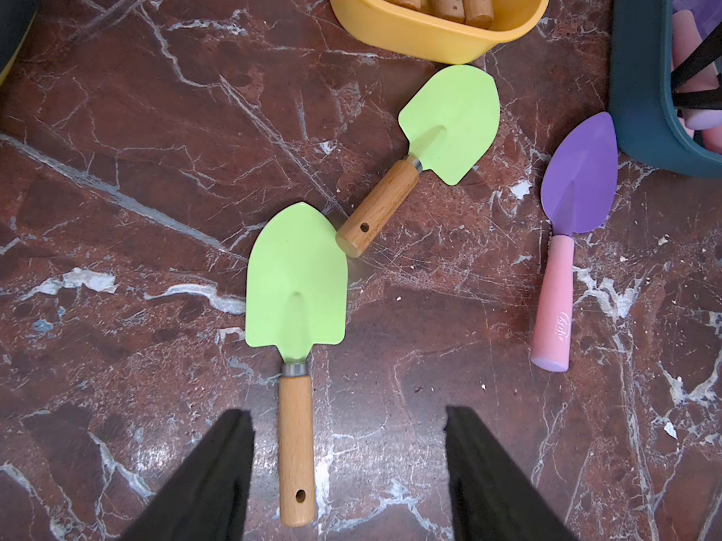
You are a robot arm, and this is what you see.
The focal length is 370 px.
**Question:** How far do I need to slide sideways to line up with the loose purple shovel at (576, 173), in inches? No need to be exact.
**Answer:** Right: 8 in

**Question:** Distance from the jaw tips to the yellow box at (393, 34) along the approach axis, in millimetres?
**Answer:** 233 mm

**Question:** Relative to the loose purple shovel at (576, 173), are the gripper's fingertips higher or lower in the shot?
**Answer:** Lower

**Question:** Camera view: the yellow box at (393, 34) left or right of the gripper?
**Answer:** Right

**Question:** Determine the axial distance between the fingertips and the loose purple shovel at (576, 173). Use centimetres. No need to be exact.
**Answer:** 25 cm

